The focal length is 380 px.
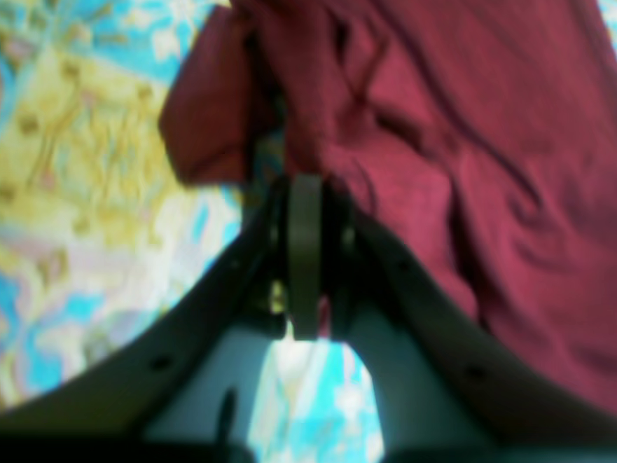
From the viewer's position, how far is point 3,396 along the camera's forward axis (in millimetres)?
164

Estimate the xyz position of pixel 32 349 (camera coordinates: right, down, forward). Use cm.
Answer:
(-12.0, 5.1, 16.9)

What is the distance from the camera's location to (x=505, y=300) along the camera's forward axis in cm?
20.8

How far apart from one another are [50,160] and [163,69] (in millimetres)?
68

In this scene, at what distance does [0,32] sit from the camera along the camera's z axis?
0.174m

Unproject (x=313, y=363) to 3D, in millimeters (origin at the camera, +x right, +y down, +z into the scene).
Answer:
(3, 67, 196)

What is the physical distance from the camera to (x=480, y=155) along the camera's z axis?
0.220 meters

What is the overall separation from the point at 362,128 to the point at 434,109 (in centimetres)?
4.7

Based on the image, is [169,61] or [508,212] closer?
[169,61]

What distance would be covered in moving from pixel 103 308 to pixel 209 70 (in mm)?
127

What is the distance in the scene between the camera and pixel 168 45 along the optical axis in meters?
0.194

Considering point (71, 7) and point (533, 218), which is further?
point (533, 218)

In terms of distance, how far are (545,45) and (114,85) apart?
25.5 cm

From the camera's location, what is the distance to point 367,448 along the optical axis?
0.662ft

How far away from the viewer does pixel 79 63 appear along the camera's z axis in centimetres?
18.3

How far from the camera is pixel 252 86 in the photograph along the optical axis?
7.63 inches

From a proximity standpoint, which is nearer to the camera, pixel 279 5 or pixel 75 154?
pixel 75 154

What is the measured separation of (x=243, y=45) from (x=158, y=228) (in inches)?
4.11

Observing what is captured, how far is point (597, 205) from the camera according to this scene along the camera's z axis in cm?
23.2

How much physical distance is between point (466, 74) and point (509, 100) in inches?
1.26

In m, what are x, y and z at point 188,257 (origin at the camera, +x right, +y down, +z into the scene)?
(-0.058, 0.013, 0.189)
